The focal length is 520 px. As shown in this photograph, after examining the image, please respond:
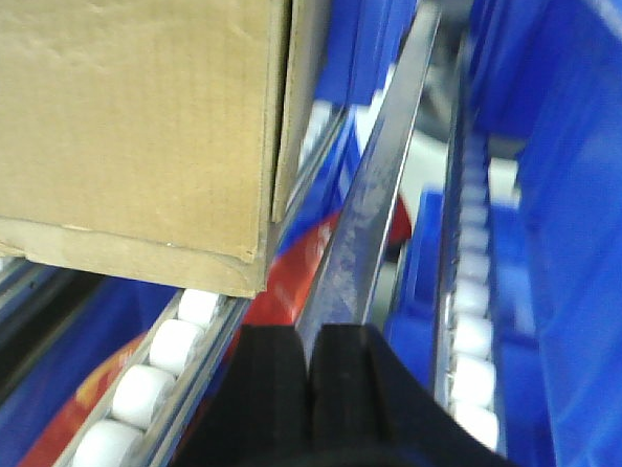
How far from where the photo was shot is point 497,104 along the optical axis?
540mm

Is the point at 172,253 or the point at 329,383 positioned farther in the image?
the point at 172,253

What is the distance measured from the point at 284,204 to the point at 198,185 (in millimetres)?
49

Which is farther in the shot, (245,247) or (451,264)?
(451,264)

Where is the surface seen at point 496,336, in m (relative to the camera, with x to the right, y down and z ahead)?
(0.118, 0.066, 0.334)

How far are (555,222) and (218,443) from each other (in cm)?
35.5

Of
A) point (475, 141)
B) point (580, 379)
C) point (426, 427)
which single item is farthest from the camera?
point (475, 141)

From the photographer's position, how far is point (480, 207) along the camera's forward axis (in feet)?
1.503

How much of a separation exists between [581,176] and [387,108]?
0.788 feet

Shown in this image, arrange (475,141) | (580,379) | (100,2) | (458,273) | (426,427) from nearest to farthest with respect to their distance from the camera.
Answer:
(426,427), (100,2), (580,379), (458,273), (475,141)

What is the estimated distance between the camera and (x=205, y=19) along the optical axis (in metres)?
0.222

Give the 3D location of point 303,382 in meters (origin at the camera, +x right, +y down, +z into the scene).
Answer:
(-0.001, 0.026, 0.090)

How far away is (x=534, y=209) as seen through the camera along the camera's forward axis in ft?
1.429

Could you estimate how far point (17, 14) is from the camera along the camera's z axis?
234mm

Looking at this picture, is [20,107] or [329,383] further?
[20,107]

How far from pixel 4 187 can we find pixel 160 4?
15.4 cm

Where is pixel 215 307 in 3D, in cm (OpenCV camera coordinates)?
(-6.0, 4.7, 32.7)

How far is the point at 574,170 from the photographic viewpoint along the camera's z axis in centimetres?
35.9

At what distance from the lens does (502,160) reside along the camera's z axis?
21.41 inches

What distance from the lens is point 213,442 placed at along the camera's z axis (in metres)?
0.074

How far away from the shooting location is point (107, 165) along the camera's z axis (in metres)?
0.277

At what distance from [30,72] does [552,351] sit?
0.328m

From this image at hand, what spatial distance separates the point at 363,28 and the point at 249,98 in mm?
321
